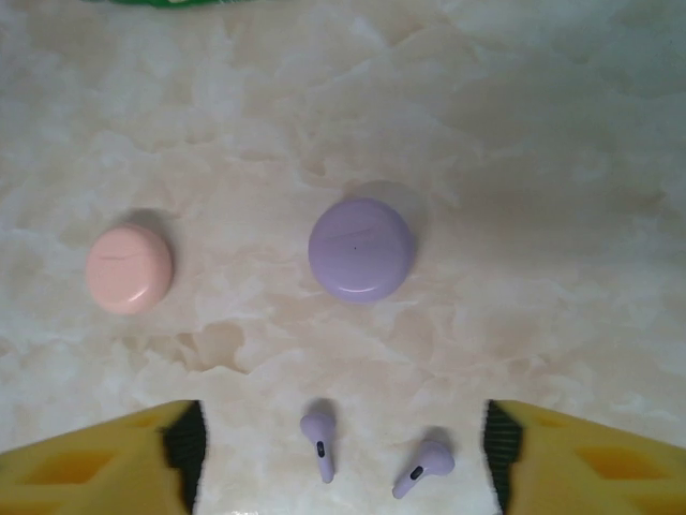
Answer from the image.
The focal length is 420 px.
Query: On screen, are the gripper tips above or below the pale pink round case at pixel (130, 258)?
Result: The gripper tips appear below the pale pink round case at pixel (130, 258) in the picture.
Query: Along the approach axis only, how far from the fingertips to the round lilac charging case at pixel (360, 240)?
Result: Roughly 10.7 cm ahead of the tips.
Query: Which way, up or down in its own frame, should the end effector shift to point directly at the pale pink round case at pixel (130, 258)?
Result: You'd move down.
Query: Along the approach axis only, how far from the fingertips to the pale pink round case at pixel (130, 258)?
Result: Roughly 13.0 cm ahead of the tips.
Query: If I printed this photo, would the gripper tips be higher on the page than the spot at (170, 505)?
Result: Yes.
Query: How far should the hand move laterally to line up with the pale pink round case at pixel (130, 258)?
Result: Estimate: 11.2 cm left.
